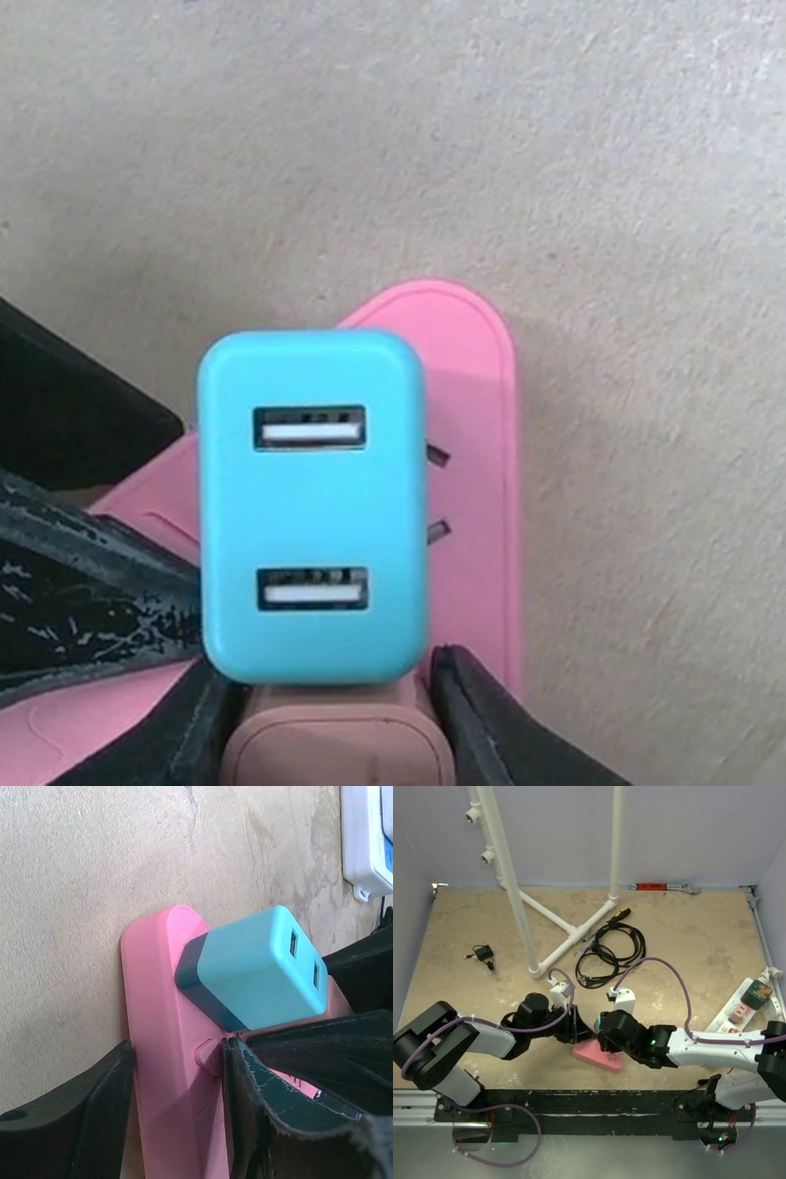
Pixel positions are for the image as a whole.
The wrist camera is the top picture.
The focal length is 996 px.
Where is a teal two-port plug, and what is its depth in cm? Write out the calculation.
Position in the image: (311, 506)
Edges: (310, 333), (316, 684)
Apparent span = sqrt((316 - 310)**2 + (684 - 333)**2) = 351 px
Actual span ~ 3.9 cm
Distance from the camera = focal length * actual span / apparent span = 996 * 3.9 / 351 = 11.1 cm
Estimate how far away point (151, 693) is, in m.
0.16
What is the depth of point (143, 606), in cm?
13.9
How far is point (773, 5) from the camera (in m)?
0.17
